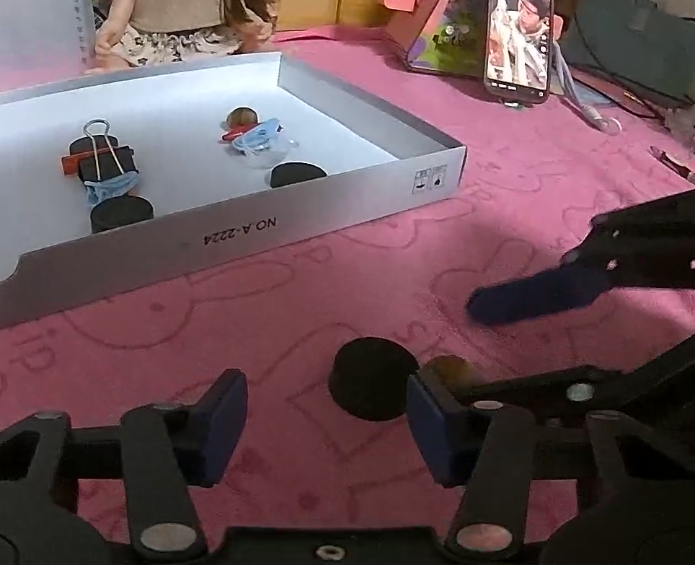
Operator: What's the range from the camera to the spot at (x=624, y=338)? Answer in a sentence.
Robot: The depth is 0.249m.
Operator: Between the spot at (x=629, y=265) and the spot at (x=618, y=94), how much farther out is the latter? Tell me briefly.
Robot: by 0.438m
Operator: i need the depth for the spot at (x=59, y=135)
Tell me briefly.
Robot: Looks like 0.332m.
